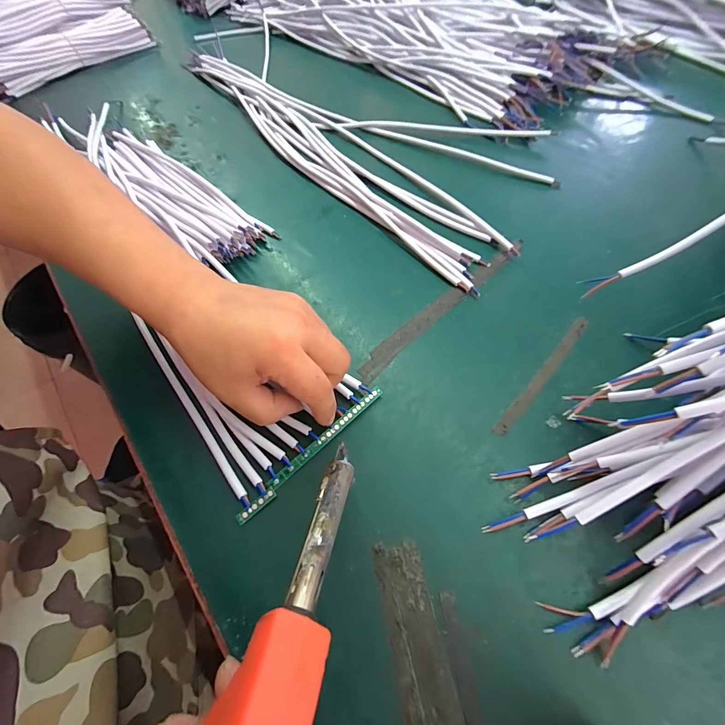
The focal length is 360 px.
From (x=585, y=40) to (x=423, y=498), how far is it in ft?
2.168

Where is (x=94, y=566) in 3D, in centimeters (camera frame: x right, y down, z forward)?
(-17.3, 13.2, 23.0)

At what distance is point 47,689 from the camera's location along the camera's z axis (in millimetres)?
183

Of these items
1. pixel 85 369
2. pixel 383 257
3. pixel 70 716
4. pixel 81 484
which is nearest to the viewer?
pixel 70 716

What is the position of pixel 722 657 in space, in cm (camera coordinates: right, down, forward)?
(19.4, 15.9, 19.2)

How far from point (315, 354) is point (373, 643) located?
6.71 inches

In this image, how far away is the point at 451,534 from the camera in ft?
0.745

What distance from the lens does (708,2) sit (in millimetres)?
551

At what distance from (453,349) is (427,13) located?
2.104 ft

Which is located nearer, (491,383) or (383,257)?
(491,383)

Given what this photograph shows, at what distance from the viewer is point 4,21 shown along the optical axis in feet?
1.975

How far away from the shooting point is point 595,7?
0.657m

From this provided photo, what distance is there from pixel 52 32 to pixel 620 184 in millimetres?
954

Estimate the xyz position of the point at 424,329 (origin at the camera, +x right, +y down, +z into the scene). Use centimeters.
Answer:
(5.4, -2.9, 31.2)

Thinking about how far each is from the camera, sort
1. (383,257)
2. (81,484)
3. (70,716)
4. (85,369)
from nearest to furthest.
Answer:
(70,716), (81,484), (383,257), (85,369)

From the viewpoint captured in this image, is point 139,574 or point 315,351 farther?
point 139,574

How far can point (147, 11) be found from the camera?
889 mm

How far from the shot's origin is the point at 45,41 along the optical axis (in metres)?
0.623

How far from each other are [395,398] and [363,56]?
0.623m

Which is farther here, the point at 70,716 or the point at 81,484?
the point at 81,484

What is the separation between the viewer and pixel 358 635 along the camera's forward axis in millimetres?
204

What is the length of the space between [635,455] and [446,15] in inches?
29.45

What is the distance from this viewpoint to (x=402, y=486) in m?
0.244
